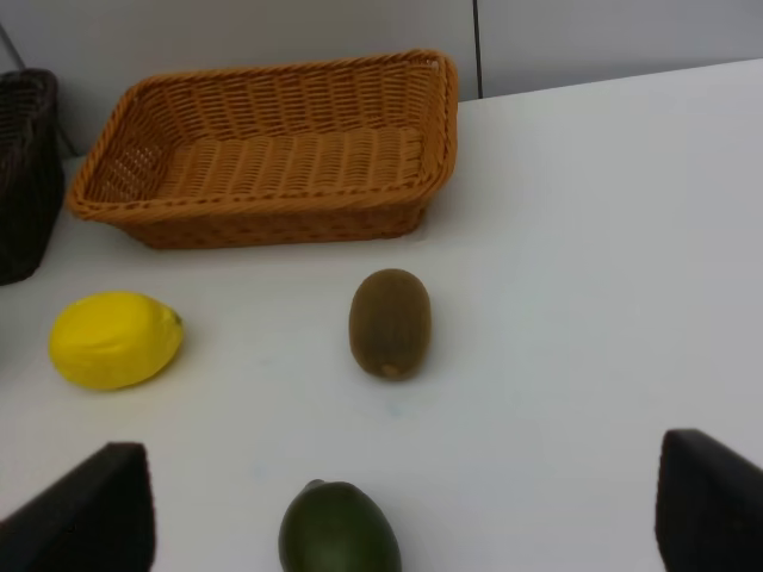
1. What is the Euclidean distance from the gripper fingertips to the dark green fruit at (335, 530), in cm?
24.0
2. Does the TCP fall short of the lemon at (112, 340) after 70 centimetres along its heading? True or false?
false
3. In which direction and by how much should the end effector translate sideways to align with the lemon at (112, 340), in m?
left: 0.170
